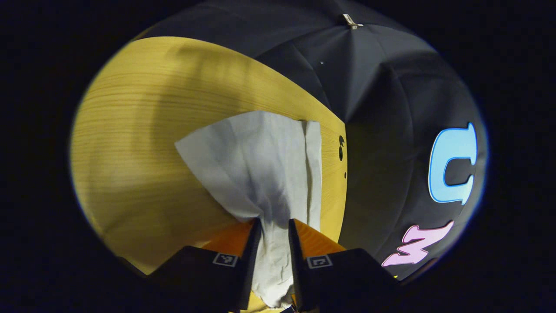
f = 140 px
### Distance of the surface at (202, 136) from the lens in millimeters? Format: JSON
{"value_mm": 94}

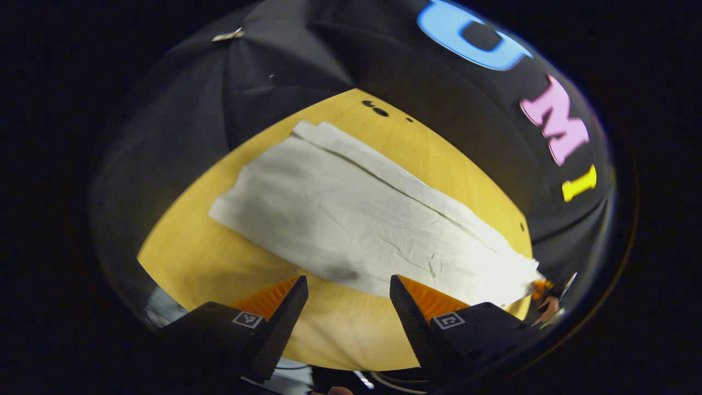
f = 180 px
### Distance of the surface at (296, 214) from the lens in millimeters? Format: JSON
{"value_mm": 203}

